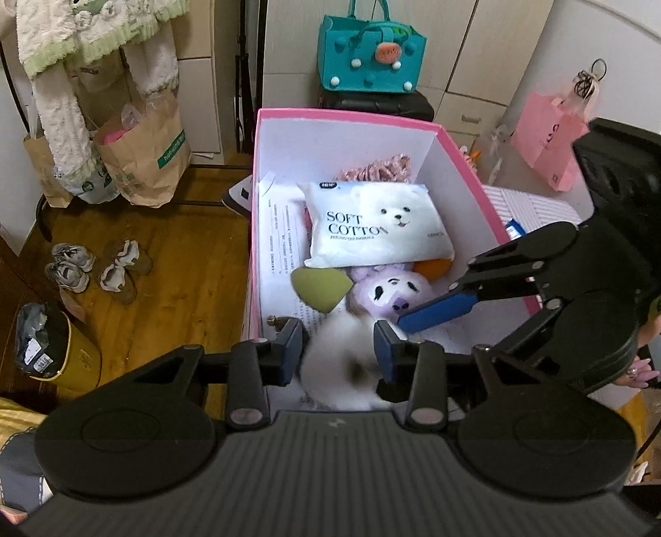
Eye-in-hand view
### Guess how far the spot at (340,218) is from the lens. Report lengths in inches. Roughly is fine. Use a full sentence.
Relative to the camera, the spot at (340,218) sits at a depth of 11 inches.

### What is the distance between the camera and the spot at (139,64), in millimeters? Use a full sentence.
From the lens, the spot at (139,64) is about 723 millimeters away.

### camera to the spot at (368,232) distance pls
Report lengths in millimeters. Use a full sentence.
The z-distance from the camera to the spot at (368,232) is 283 millimeters.

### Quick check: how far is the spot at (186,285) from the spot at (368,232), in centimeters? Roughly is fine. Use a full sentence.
The real-world distance between the spot at (186,285) and the spot at (368,232) is approximately 91 centimeters.

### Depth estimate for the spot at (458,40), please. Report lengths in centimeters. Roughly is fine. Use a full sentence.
From the viewpoint of this photo, the spot at (458,40) is 85 centimeters away.

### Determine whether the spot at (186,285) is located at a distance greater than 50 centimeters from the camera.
yes

